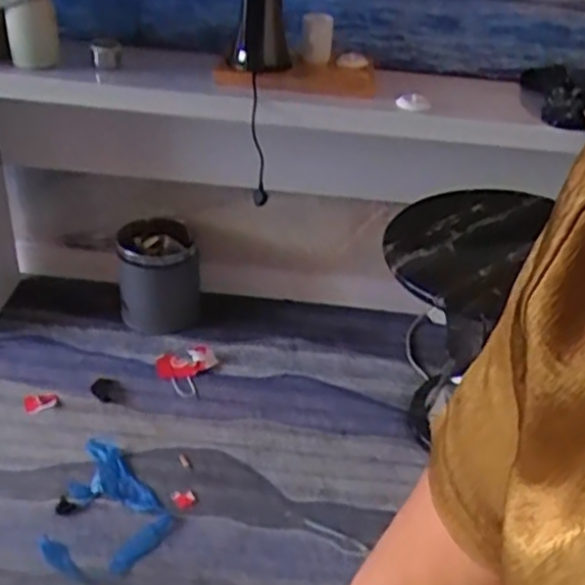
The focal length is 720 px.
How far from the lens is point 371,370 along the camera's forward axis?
2.009 metres

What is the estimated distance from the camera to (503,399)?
0.303 metres

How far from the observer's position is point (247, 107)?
1.622 meters

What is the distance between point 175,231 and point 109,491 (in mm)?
816

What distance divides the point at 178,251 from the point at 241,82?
52.8cm

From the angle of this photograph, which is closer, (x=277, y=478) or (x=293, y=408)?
(x=277, y=478)

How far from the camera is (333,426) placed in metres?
1.816

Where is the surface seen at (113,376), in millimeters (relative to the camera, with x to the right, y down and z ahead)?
(-475, 223, 1914)

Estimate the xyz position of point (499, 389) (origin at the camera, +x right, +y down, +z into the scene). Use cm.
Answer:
(9.0, 4.2, 30.8)

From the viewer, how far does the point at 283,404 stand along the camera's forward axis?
6.122ft

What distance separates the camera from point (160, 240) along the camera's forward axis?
204.2 centimetres

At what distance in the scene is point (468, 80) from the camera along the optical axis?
1.821 meters

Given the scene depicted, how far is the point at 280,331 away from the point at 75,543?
88.0 centimetres

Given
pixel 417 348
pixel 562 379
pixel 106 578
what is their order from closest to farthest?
pixel 562 379 < pixel 106 578 < pixel 417 348

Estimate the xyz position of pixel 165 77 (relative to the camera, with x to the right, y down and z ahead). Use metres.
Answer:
(-0.311, -0.530, 1.778)

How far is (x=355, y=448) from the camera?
1746 millimetres

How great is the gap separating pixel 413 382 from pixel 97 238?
3.350 ft

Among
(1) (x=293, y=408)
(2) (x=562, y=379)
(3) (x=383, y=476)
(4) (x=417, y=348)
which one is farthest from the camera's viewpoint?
(4) (x=417, y=348)

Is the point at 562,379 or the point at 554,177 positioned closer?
the point at 562,379

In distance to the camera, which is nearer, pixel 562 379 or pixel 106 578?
pixel 562 379

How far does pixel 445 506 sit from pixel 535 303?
0.137 meters

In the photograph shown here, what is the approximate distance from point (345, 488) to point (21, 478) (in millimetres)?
727

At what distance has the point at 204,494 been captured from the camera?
161.0cm
